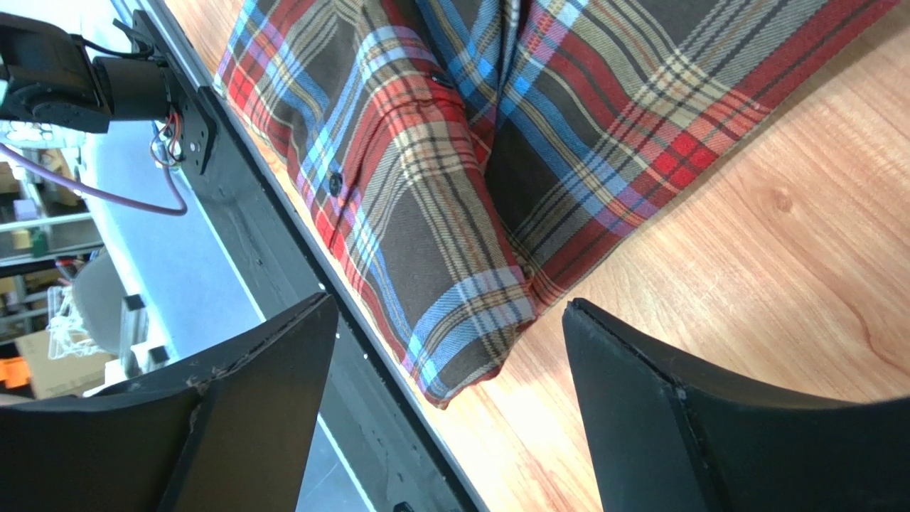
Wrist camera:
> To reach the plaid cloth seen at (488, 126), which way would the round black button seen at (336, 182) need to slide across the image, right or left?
right
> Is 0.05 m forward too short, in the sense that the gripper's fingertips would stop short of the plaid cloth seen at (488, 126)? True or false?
true
